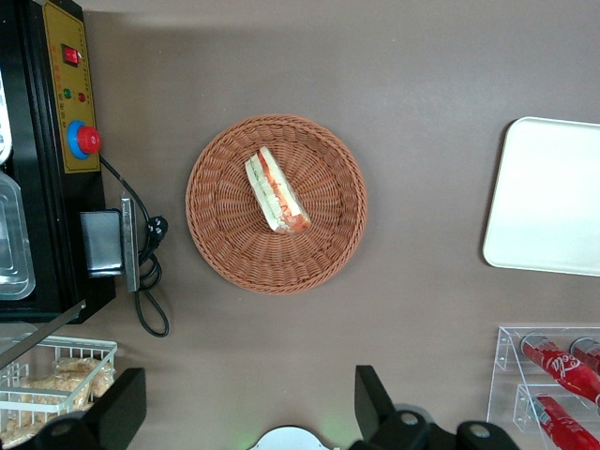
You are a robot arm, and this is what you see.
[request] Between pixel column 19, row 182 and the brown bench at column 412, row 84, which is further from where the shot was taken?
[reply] The brown bench at column 412, row 84, I'd say.
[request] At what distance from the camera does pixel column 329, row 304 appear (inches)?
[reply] The depth is 26.6 inches.
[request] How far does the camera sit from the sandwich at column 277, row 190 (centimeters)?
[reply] The depth is 53.0 centimeters.
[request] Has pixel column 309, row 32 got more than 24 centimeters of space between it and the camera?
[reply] yes
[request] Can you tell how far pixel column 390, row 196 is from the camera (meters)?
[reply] 0.636 meters, roughly.
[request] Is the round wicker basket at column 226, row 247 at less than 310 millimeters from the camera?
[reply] no
